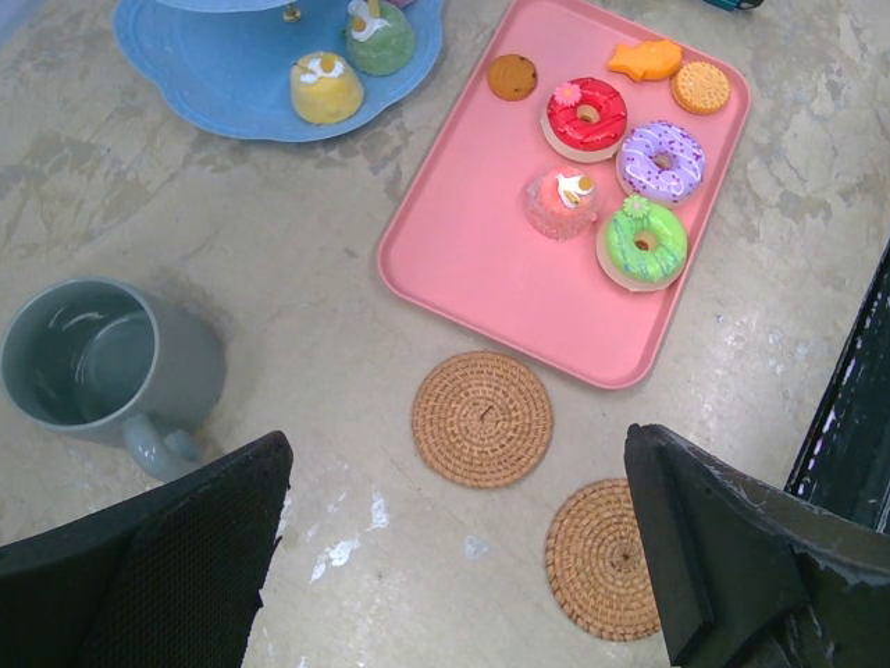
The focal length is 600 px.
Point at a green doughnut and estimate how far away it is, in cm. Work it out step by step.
Pixel: (647, 244)
Endpoints: (609, 222), (683, 264)
Span in the image = sqrt((683 - 609)^2 + (264 - 222)^2) = 85 px
Physical span ≈ 6.2 cm
Distance = focal length * physical span / span in the image = 600 * 6.2 / 85 = 43.8 cm
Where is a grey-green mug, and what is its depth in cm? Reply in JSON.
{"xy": [110, 358], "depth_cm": 40.8}
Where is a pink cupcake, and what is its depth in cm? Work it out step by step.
Pixel: (561, 194)
Endpoints: (528, 220), (594, 187)
Span in the image = sqrt((594 - 528)^2 + (220 - 187)^2) = 74 px
Physical span ≈ 5.5 cm
Distance = focal length * physical span / span in the image = 600 * 5.5 / 74 = 44.6 cm
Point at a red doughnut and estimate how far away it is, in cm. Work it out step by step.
Pixel: (590, 135)
Endpoints: (547, 114), (626, 114)
Span in the image = 626 - 547 = 79 px
Physical span ≈ 6.3 cm
Distance = focal length * physical span / span in the image = 600 * 6.3 / 79 = 47.8 cm
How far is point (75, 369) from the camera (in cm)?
39.2
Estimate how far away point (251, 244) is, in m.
0.45
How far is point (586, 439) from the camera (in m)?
0.43
